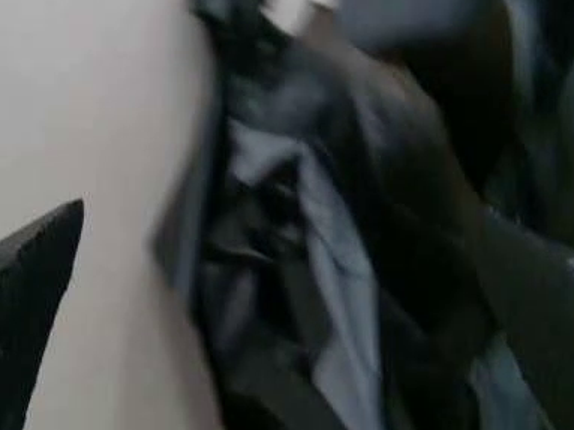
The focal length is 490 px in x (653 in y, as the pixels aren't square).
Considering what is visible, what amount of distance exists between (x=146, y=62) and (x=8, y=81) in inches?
3.90

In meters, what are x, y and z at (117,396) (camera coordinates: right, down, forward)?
(-0.120, 0.096, 0.330)

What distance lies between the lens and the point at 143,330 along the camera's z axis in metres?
0.34

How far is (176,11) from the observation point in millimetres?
377

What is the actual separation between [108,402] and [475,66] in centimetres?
27.5

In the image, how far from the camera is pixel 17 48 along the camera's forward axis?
0.30m

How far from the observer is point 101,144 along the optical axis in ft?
1.10

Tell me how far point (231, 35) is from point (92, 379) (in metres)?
0.21

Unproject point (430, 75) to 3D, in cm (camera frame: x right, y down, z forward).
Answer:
(6.1, -4.5, 21.6)

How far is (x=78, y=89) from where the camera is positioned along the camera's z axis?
327 millimetres

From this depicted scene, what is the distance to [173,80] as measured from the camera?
371 millimetres

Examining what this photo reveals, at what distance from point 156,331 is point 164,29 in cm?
17.5

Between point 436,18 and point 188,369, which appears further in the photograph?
point 188,369

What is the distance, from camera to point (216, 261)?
29.1cm

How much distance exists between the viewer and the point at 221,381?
291 millimetres

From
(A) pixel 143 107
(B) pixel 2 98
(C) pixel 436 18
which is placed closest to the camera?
(C) pixel 436 18

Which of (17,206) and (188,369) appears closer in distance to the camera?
(17,206)

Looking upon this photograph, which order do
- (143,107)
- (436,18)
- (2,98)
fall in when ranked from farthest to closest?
1. (143,107)
2. (2,98)
3. (436,18)

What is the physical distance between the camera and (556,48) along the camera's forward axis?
0.663ft

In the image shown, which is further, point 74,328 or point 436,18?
point 74,328

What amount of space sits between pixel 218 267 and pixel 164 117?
0.401 feet

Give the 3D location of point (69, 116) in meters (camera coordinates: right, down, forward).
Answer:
(-0.151, -0.052, 0.322)
